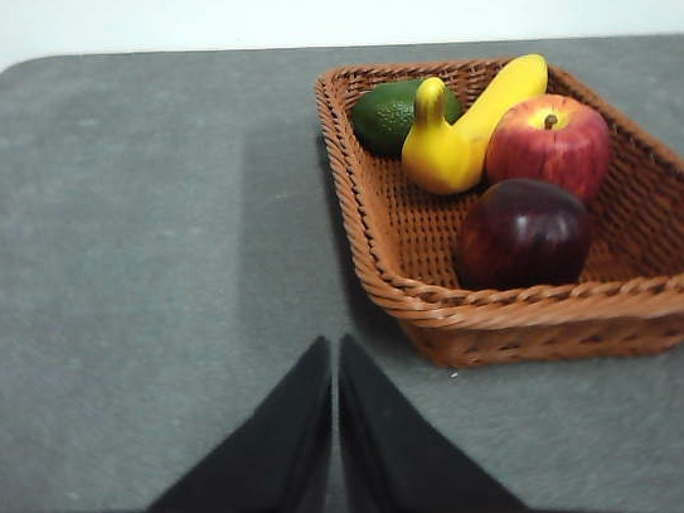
Operator: If you rotated the image a half turn, which side of the green avocado @ <391, 114> would the red apple @ <551, 143> be on, left or right?
[1] right [2] left
Robot: 2
Operator: If a strip of tape covers one side edge of the picture far enough to hide the green avocado @ <391, 114> but not the plum @ <524, 233>, which edge is it on: right or left?
[1] right [2] left
Robot: 2
Operator: If a banner gradually covered the image from the bottom up, which of the green avocado @ <391, 114> or the plum @ <524, 233> would be hidden first?
[1] the plum [2] the green avocado
Robot: 1
Operator: If the camera may only move in a straight line, which of the green avocado @ <391, 114> or the plum @ <524, 233> is the longer trip to bump?
[1] the plum [2] the green avocado
Robot: 2
Operator: If the gripper visits the plum @ <524, 233> and then comes home, is the outward part of the trip rightward as seen from the wrist camera?
[1] yes [2] no
Robot: 1
